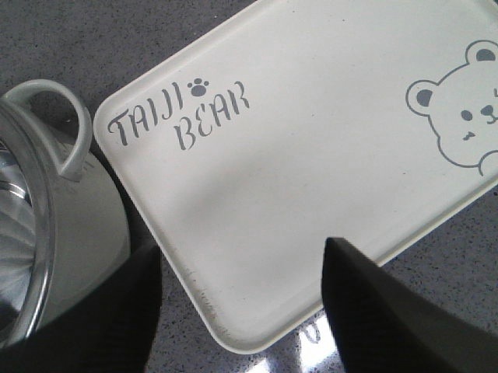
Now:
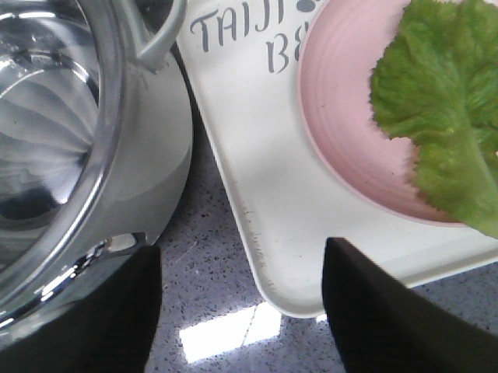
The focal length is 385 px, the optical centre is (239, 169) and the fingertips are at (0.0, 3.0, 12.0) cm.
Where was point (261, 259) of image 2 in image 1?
[212, 311]
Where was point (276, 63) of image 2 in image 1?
[185, 141]
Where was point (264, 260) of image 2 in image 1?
[215, 311]
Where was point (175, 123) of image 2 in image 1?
[106, 214]
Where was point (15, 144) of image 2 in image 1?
out of view
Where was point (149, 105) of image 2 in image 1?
[78, 207]
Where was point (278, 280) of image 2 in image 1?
[230, 326]
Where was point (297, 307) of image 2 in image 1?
[252, 344]
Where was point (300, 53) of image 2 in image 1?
[203, 129]
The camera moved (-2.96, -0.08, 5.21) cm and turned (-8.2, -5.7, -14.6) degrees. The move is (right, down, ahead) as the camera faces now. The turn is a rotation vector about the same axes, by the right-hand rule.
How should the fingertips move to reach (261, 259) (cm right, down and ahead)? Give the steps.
Match in image 1: (212, 311)
Lens distortion: small
Without the rotation = (212, 311) rotated by (8.2, 5.7, 14.6) degrees = (224, 245)
Disparity in x = 224 − 261 = -37 px
Pixels from centre = 224 − 239 = -15 px
Depth = (focal length × move right − pixels from centre × move ahead) / disparity = (385 × (-2.96) − (-15) × 5.21) / (-37) = (-1139.6 − (-78.15)) / (-37) = -1061.45 / (-37) = 28.7 cm
Right of the camera = (x − centre x) × depth / focal length = (261 − 239) × 28.7 / 385 = 1.6 cm
Down from the camera = (y − centre y) × depth / focal length = (259 − 169) × 28.7 / 385 = 6.7 cm
From the fingertips = (right, down, depth) − fingertips = (1.6, 6.7, 28.7) − (0.0, 3.0, 12.0) = (1.6, 3.7, 16.7) cm
Between the fingers? no
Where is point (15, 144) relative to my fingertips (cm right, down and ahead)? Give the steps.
Match in image 1: out of view, so can't triangulate
Depth ≈ 28.7 cm
Right of the camera = (x − centre x) × depth / focal length = (15 − 239) × 28.7 / 385 = -16.7 cm
Down from the camera = (y − centre y) × depth / focal length = (144 − 169) × 28.7 / 385 = -1.9 cm
From the fingertips = (right, down, depth) − fingertips = (-16.7, -1.9, 28.7) − (0.0, 3.0, 12.0) = (-16.7, -4.9, 16.7) cm
Between the fingers? no
